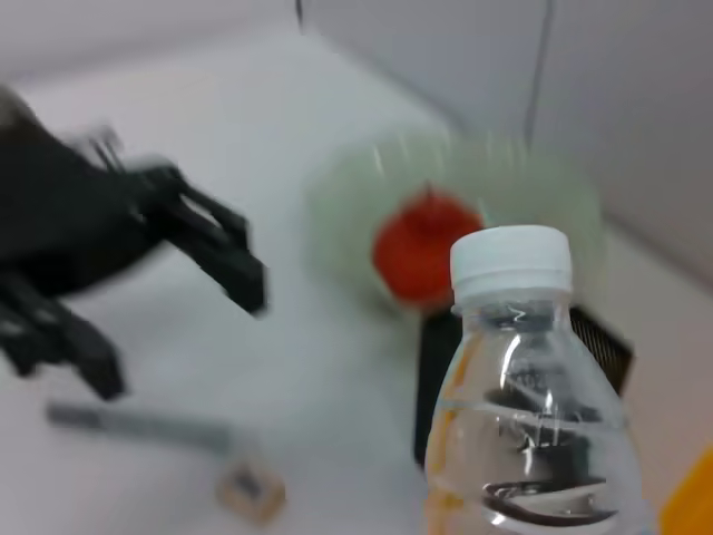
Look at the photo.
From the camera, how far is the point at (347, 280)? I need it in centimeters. ~50.1 cm
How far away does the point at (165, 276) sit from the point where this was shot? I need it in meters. ~0.501 m
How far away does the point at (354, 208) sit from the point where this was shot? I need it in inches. ~21.0 in
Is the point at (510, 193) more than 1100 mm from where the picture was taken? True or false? False
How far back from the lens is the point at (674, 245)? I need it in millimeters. ~526 mm
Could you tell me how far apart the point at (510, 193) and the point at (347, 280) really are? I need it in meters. ~0.155 m
